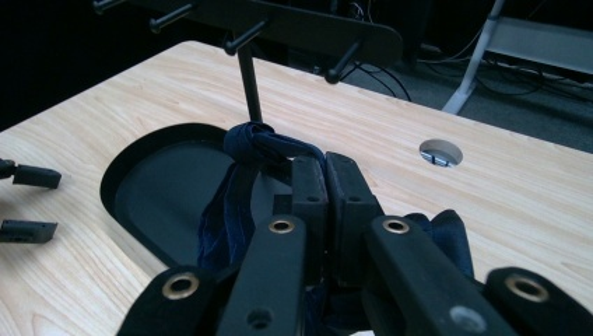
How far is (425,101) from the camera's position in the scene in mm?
1532

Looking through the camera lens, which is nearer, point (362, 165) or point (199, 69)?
point (362, 165)

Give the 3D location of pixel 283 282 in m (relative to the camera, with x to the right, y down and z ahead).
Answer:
(-0.002, 0.021, 0.056)

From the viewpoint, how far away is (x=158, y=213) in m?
0.32

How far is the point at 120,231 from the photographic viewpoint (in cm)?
31.3

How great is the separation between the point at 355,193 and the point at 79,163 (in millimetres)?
430

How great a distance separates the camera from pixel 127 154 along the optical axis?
0.36 meters

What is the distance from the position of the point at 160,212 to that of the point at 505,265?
1.106 ft

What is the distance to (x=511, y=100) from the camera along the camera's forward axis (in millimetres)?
1495

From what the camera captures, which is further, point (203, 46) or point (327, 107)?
point (203, 46)

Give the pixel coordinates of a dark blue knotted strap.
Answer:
[246,150]

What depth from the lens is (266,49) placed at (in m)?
1.37

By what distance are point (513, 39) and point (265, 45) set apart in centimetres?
107.7

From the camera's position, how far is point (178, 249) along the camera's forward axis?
29.1 centimetres

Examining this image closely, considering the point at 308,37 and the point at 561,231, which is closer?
the point at 308,37

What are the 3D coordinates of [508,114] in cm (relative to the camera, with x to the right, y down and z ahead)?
(99.6, -25.1, 141.5)

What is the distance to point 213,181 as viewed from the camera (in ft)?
1.15

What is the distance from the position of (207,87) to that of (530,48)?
4.697 ft
